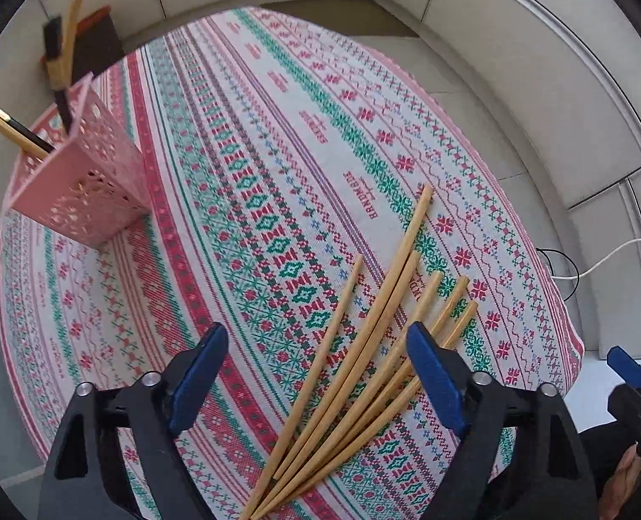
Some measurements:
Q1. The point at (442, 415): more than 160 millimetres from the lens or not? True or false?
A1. false

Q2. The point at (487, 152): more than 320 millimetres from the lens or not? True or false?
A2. true

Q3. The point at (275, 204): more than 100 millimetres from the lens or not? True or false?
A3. true

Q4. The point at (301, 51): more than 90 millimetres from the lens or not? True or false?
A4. true

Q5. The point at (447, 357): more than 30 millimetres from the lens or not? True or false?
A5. true

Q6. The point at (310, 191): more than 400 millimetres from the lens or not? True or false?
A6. false

